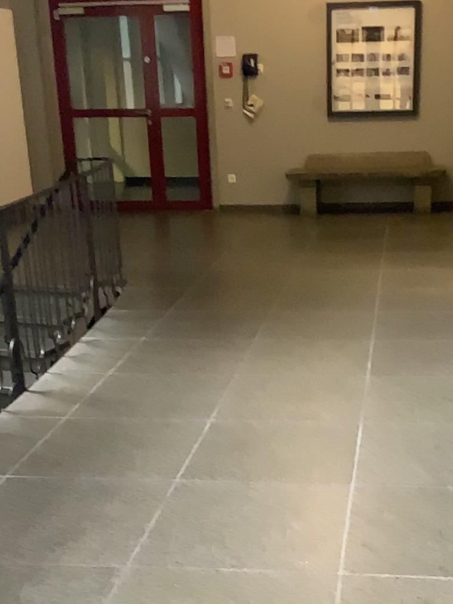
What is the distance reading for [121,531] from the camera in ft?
10.7

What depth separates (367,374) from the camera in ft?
15.6

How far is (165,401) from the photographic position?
177 inches

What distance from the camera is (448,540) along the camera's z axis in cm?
306

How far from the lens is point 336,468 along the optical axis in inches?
145

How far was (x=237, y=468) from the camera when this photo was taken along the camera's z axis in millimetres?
3720

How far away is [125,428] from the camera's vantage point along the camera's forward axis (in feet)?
13.7

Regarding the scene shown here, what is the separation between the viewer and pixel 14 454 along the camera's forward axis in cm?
396
